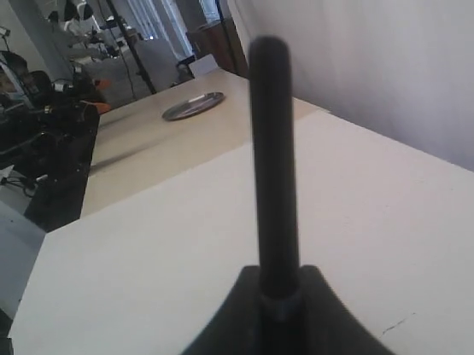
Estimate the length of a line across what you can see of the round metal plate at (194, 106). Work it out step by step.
Actual span ~ 27.6 cm
Edges: (162, 118), (224, 95)
Apparent span = sqrt((224 - 162)**2 + (118 - 95)**2) = 66 px
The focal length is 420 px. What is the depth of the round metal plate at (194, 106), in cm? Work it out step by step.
Depth = focal length * actual span / apparent span = 420 * 27.6 / 66 = 175.6 cm
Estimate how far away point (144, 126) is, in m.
1.753
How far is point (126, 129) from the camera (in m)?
1.824
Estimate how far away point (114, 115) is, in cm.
223.4
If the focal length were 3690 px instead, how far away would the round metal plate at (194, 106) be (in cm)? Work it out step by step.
Depth = focal length * actual span / apparent span = 3690 * 27.6 / 66 = 1543.1 cm
